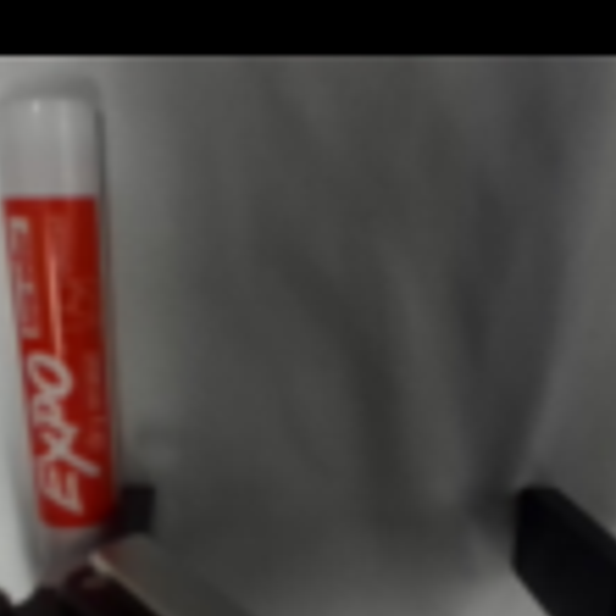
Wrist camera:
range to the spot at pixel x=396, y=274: 14.2 cm
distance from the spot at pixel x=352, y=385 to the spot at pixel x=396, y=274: 2.4 cm
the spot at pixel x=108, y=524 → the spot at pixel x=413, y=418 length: 6.8 cm
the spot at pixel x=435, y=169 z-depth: 14.0 cm
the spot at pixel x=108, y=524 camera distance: 12.5 cm
